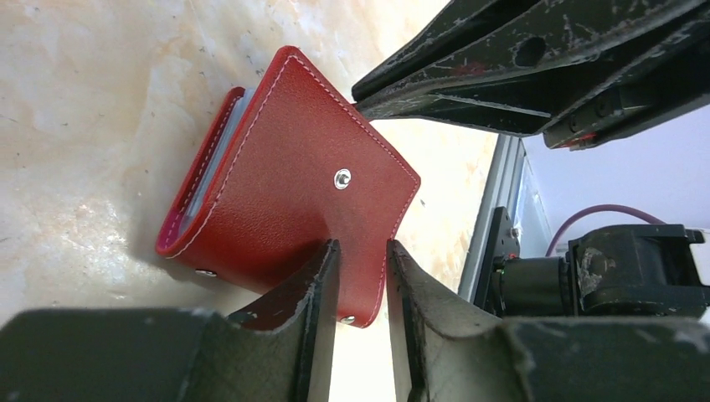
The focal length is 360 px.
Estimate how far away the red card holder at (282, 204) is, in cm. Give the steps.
Real size ≈ 7.9 cm
Edge pixels: (261, 292), (337, 91)
Size in pixels = √((337 - 261)² + (292 - 91)²) = 215 px
Depth = focal length × real size / size in pixels = 360 × 7.9 / 215 = 13.2 cm
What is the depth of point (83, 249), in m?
0.099
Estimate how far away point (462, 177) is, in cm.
34.8
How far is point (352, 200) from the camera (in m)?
0.153
